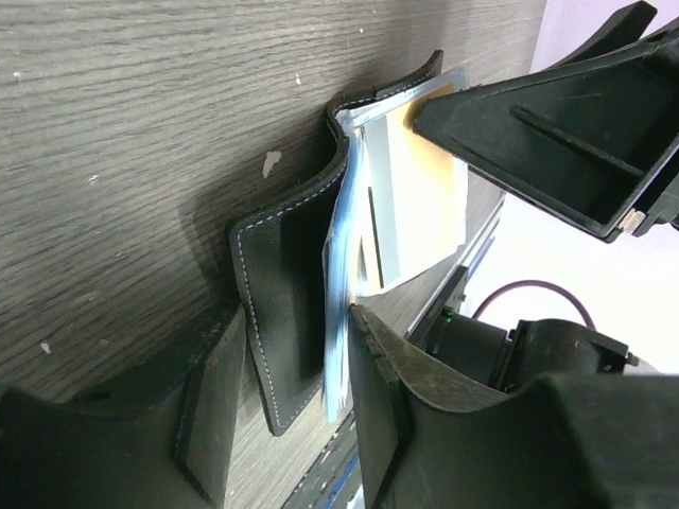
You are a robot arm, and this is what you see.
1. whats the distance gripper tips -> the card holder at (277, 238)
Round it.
0.03 m in a straight line.
